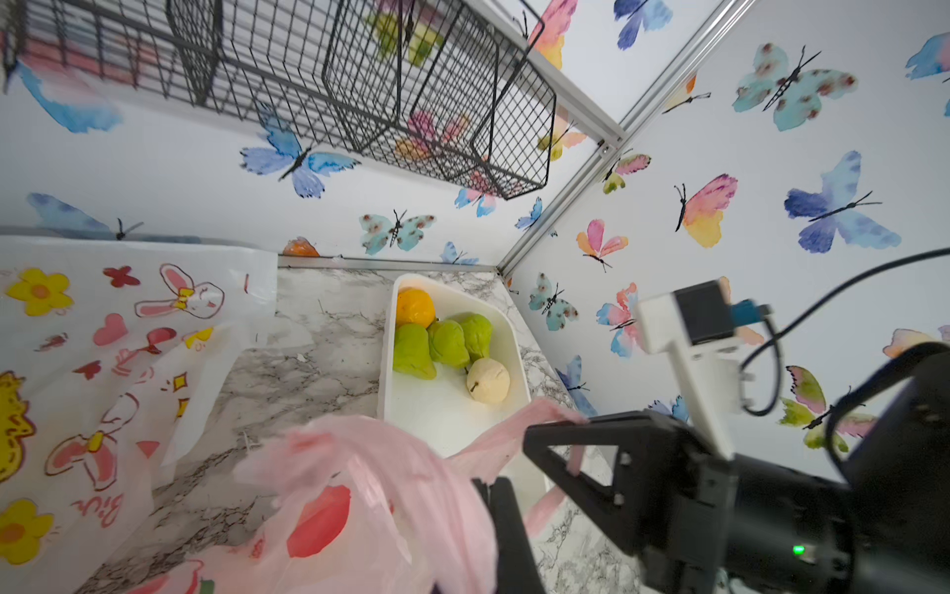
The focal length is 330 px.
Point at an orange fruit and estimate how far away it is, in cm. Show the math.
Pixel: (414, 308)
Edge pixels: (396, 305), (435, 309)
Apparent span = sqrt((435 - 396)^2 + (309 - 305)^2) = 39 px
Real span: about 6.1 cm
Depth = focal length * real span / apparent span = 330 * 6.1 / 39 = 51.6 cm
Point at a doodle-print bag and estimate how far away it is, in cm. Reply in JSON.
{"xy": [102, 360], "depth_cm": 26.4}
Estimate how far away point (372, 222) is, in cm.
57.3
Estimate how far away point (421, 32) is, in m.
0.375
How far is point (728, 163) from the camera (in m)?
0.595
